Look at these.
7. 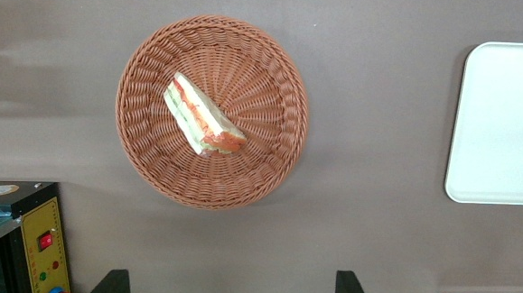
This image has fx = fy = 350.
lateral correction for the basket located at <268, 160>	Right.
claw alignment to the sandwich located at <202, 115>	6.7 cm to the left, then 6.5 cm up.
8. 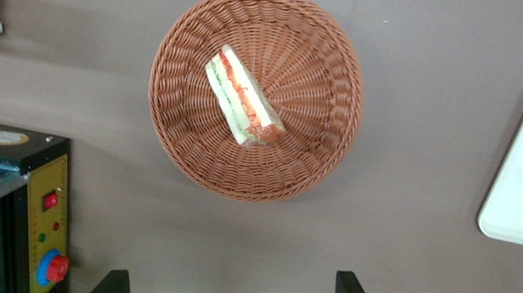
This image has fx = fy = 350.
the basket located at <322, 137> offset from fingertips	10.5 cm to the right, then 3.1 cm up, then 37.3 cm forward.
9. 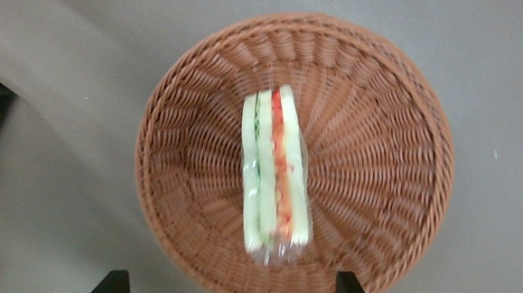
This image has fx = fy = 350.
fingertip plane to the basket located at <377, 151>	19.4 cm.
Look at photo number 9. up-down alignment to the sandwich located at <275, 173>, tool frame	2.5 cm up.
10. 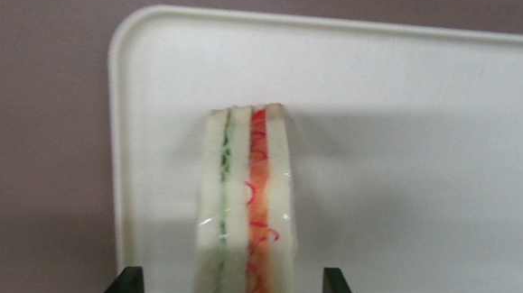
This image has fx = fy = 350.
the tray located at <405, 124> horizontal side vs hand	Right.
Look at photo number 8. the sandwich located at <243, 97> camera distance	43.5 cm.
